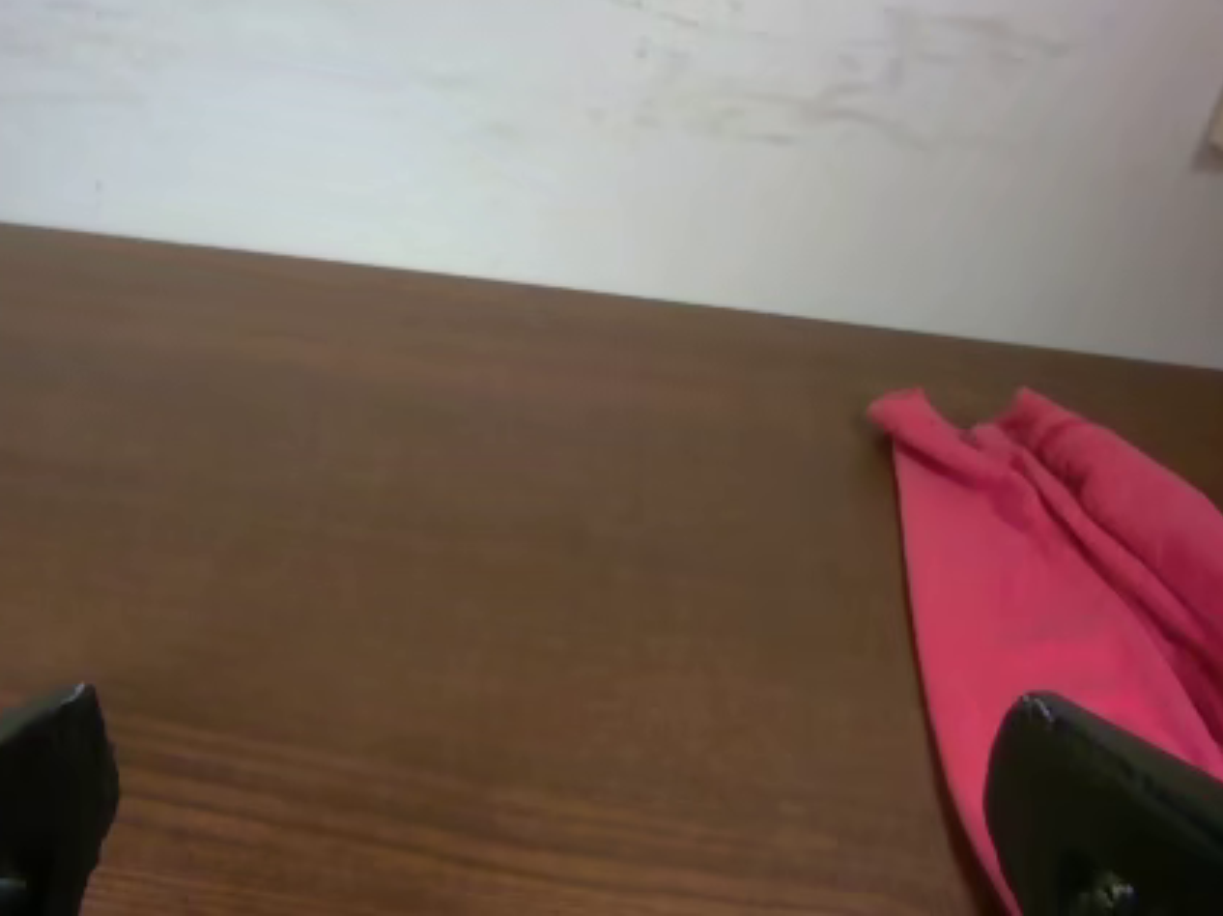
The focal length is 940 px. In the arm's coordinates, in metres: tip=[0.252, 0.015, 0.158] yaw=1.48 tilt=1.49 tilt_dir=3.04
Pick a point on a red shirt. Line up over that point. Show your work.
Red shirt: pixel (1143, 613)
Where the gripper would land: below the picture
Error right in the picture ≈ 0.251 m
Error up in the picture ≈ 0.220 m
Picture right, in the arm's axes = (cos(yaw), sin(yaw)) = (cos(1.48), sin(1.48)) = (0.091, 0.996)
Picture up, in the arm's axes = (-sin(yaw), cos(yaw)) = (-0.996, 0.091)
Move = error right · picture right + error up · picture up = 0.251 · (0.091, 0.996) + 0.220 · (-0.996, 0.091) = (-0.196, 0.270) m
Goal = tip + move = (0.252, 0.015) + (-0.196, 0.270) = (0.056, 0.285) m
Length of the move = √((-0.196)² + 0.270²) = 0.334 m
Lined up to begin with (within 0.02 m)? 0.334 ≥ 0.02, so no
